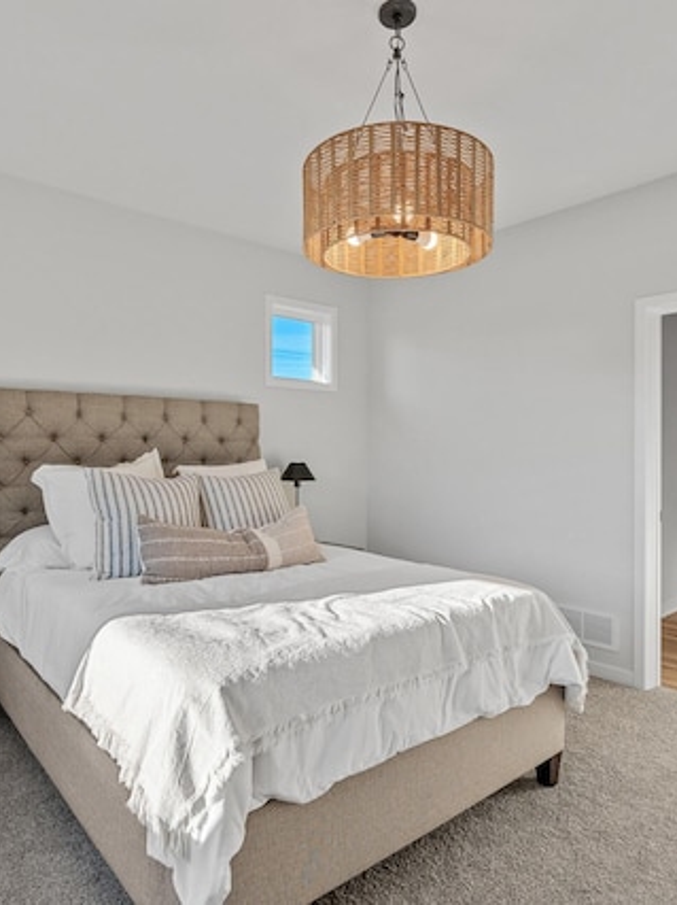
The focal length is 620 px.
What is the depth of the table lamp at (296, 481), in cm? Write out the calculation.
Edges: (282, 470), (300, 503)
Physical size ≈ 24.9 cm
Size in pixels = √((300 - 282)² + (503 - 470)²) = 38 px
Distance from the camera = focal length · physical size / size in pixels = 620 · 24.9 / 38 = 406.3 cm
